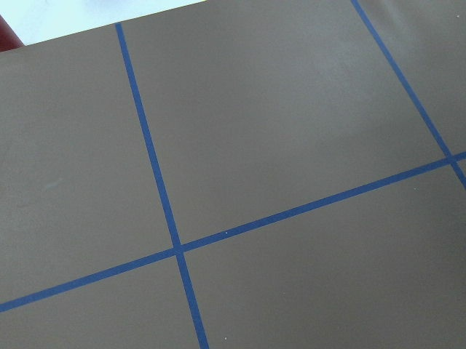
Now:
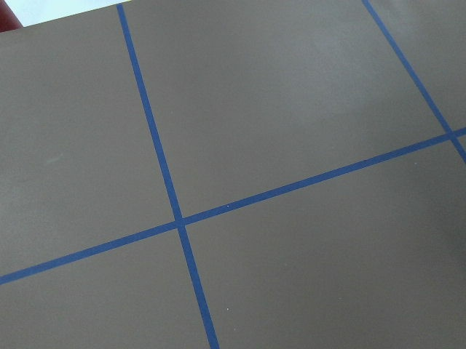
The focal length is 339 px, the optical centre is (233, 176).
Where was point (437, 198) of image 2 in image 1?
[437, 224]
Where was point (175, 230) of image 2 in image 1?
[174, 257]
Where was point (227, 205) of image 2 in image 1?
[226, 231]
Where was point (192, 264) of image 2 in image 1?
[191, 292]
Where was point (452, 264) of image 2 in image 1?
[451, 292]
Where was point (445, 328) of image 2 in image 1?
out of view
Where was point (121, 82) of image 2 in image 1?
[120, 104]
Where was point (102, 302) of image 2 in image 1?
[100, 330]
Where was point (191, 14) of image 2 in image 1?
[191, 34]
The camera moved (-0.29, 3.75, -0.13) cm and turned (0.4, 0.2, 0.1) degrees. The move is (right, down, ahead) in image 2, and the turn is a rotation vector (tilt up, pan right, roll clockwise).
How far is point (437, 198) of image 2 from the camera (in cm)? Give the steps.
Same point in image 1: (437, 224)
Lens distortion: small
With the camera's turn undone = (437, 224) rotated by (-0.4, -0.2, -0.1) degrees = (436, 226)
Disparity in y = 226 − 198 = 28 px
Pixels from centre = 226 − 176 = 50 px
Depth = (focal length × move down − pixels from centre × move ahead) ÷ disparity = (339 × 3.75 − 50 × (-0.13)) ÷ 28 = (1271.25 − (-6.5)) ÷ 28 = 1277.75 ÷ 28 = 45.6 cm
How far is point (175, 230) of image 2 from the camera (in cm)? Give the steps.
Same point in image 1: (174, 257)
Lens distortion: small
With the camera's turn undone = (174, 257) rotated by (-0.4, -0.2, -0.1) degrees = (173, 260)
Disparity in y = 260 − 230 = 30 px
Pixels from centre = 260 − 176 = 84 px
Depth = (focal length × move down − pixels from centre × move ahead) ÷ disparity = (339 × 3.75 − 84 × (-0.13)) ÷ 30 = (1271.25 − (-10.92)) ÷ 30 = 1282.17 ÷ 30 = 42.7 cm
